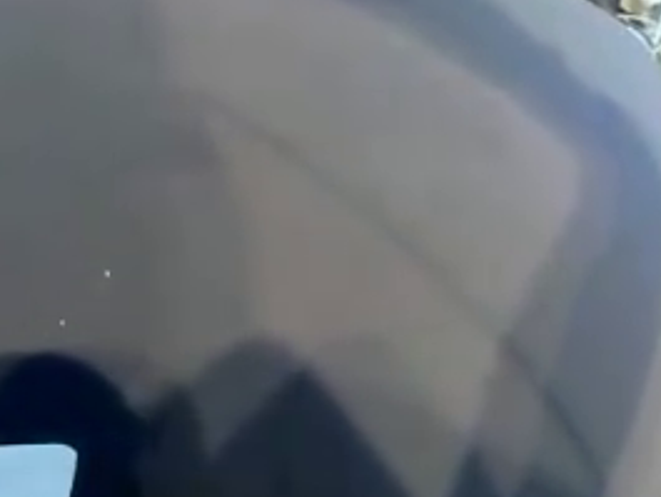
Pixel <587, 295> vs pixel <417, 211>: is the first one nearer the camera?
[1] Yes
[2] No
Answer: 2
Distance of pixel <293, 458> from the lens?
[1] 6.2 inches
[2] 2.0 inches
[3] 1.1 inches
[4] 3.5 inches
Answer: 1
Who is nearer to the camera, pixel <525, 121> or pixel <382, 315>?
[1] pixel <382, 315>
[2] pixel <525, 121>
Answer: 1
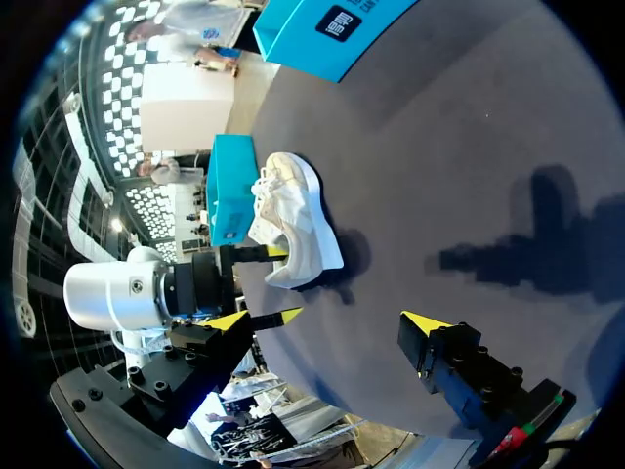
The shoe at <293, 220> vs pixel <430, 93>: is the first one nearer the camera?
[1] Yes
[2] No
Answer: 2
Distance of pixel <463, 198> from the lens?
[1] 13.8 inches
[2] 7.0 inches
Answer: 2
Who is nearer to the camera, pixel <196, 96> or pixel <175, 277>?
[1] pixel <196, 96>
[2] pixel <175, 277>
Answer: 2
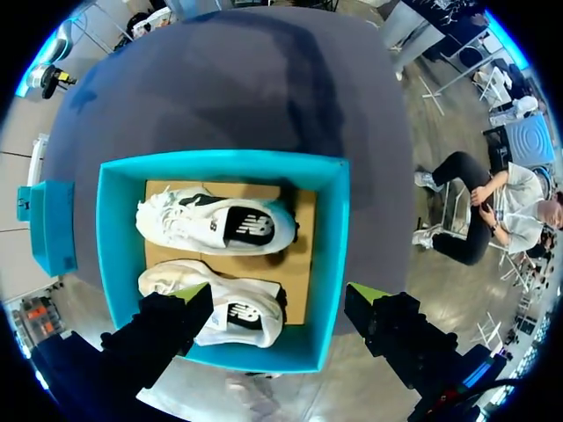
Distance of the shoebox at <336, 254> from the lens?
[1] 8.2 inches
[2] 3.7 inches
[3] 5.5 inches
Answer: 1
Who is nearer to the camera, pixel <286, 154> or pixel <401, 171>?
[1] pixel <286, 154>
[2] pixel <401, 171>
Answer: 1
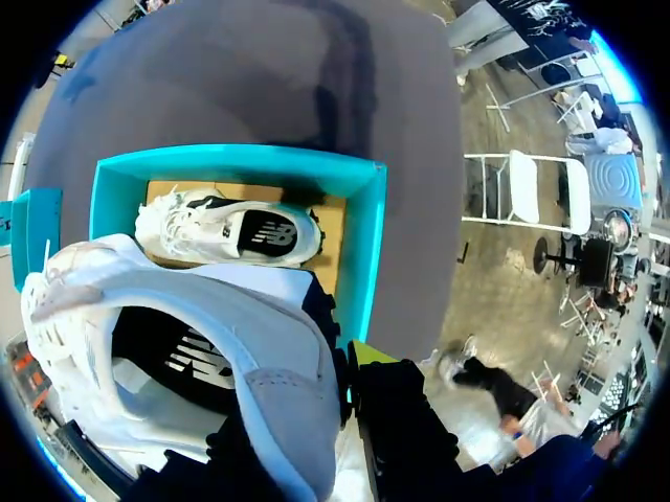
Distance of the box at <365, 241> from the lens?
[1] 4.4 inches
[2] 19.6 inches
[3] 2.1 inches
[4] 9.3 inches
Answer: 4
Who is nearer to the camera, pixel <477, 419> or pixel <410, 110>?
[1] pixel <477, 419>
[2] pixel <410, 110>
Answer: 2
